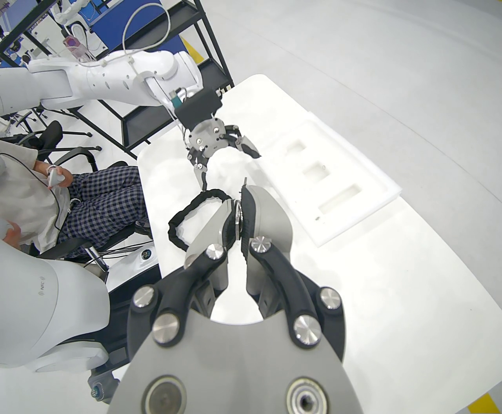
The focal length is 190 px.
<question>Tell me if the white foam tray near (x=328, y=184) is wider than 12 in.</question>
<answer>No.</answer>
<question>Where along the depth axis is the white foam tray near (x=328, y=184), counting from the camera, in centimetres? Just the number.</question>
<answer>42.4</answer>
